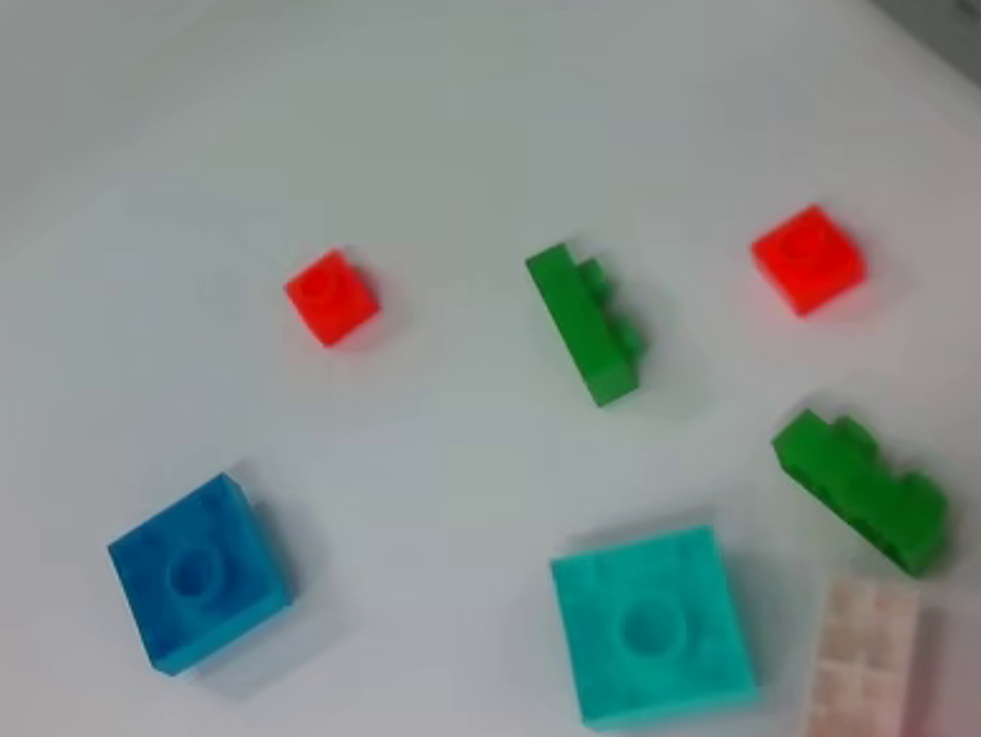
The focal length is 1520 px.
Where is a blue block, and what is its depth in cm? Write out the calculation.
Location: (649, 609)
Opposite edges: (634, 544), (673, 716)
Size in pixels = sqrt((673 - 634)^2 + (716 - 544)^2) = 176 px
True size ≈ 3.2 cm
Depth = focal length * true size / size in pixels = 1520 * 3.2 / 176 = 27.6 cm
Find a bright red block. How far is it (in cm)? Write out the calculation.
Location: (813, 261)
Opposite edges: (787, 224), (833, 296)
Size in pixels = sqrt((833 - 787)^2 + (296 - 224)^2) = 85 px
True size ≈ 1.7 cm
Depth = focal length * true size / size in pixels = 1520 * 1.7 / 85 = 30.4 cm
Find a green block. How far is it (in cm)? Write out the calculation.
Location: (603, 344)
Opposite edges: (555, 248), (629, 392)
Size in pixels = sqrt((629 - 555)^2 + (392 - 248)^2) = 162 px
True size ≈ 3.4 cm
Depth = focal length * true size / size in pixels = 1520 * 3.4 / 162 = 31.9 cm
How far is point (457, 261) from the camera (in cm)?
34.8
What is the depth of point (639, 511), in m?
0.306
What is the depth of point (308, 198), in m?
0.373
